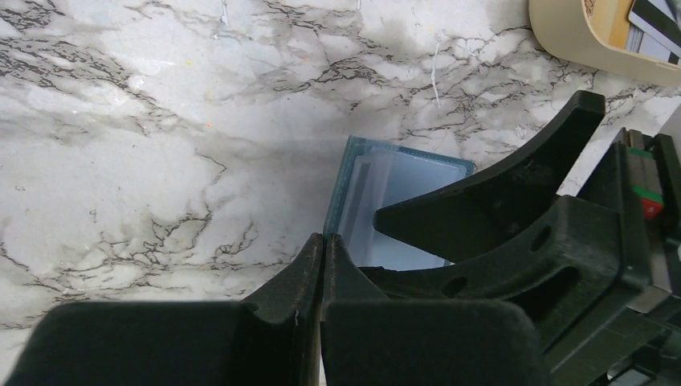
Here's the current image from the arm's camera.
- Next, the distance between pixel 98,164 and pixel 393,18. I need it in centimeters. Number only.
= 17.9
- How long would a straight line from pixel 549,44 to pixel 491,80 be? I need it in centimeters. Number only.
= 4.3
- distance from camera to pixel 491,80? I need it in centimeters. Number only.
= 23.7
- If I'm looking through this camera, how far away is pixel 393,18? I need it in centimeters. Number only.
= 20.5
- What's the camera's distance to pixel 614,273? I need it in centimeters. Number only.
= 7.3
- Find the distance between pixel 98,164 and the camera. I need it in centimeters. Number only.
= 17.2
- Guess how far pixel 549,44 is from the lens. I need it in centimeters. Number only.
= 22.9
- Check whether the distance from the camera to pixel 574,46 exceeds 13cm.
= Yes.
